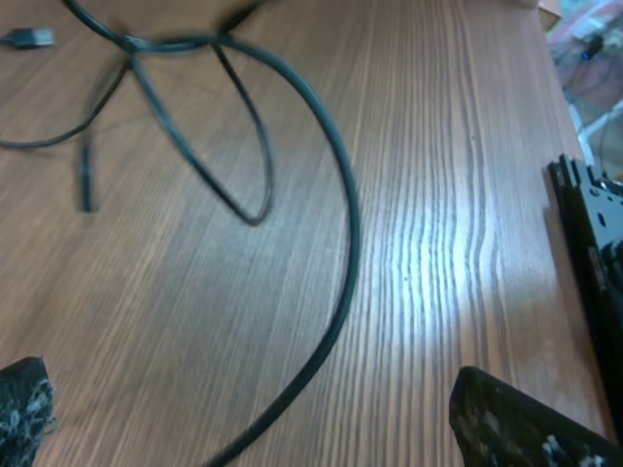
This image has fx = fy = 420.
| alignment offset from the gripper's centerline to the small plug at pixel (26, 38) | left by 18.9 centimetres, then up by 6.6 centimetres |
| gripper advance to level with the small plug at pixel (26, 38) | 30.7 centimetres |
